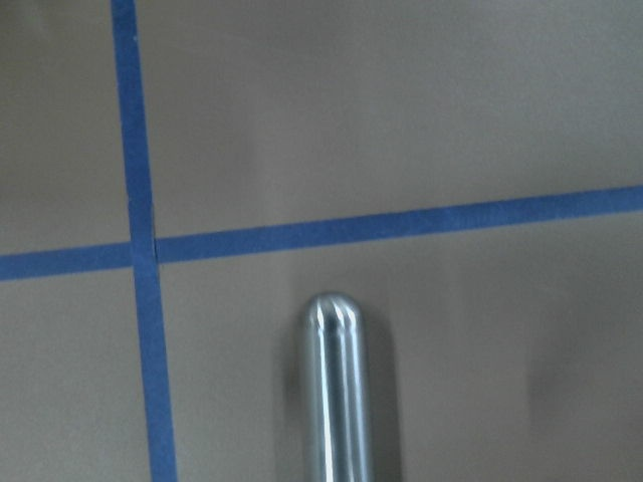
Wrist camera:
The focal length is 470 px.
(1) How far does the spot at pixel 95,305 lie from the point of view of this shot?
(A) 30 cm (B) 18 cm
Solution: B
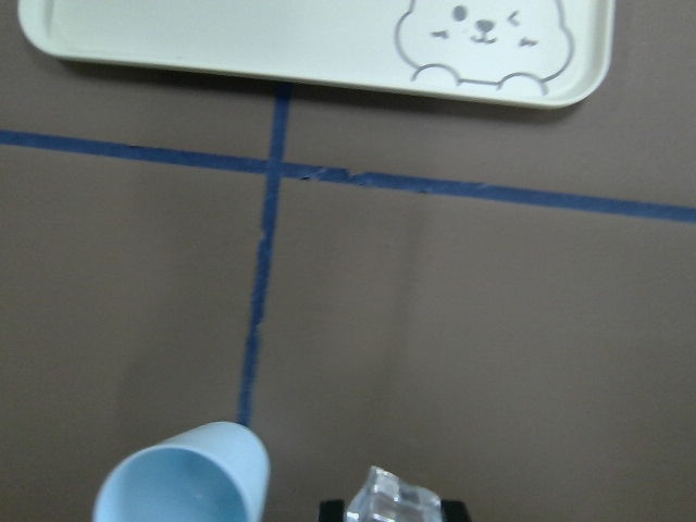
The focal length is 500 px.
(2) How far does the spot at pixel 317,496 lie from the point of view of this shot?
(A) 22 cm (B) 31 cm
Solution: B
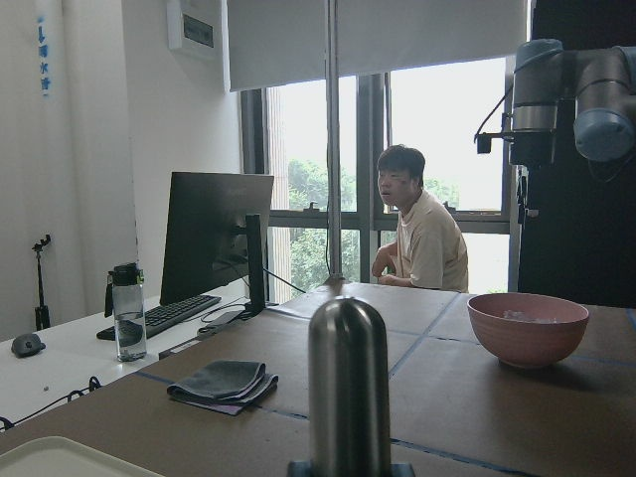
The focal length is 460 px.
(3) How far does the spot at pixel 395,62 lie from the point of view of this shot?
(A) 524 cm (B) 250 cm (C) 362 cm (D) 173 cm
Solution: B
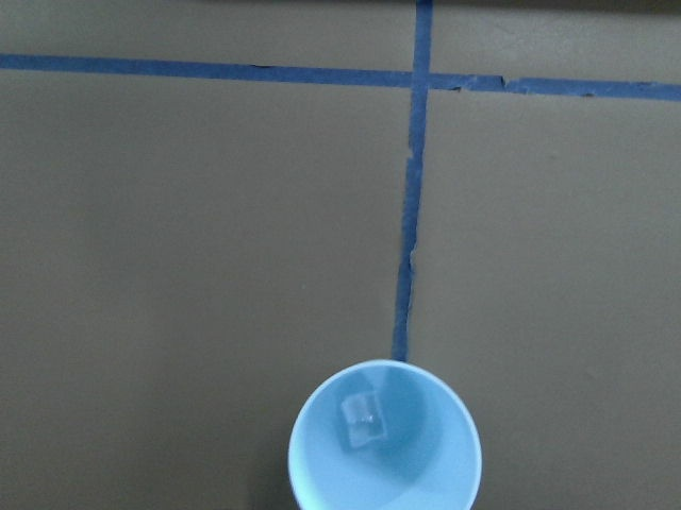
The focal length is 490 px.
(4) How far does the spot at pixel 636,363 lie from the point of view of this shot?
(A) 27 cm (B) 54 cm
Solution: A
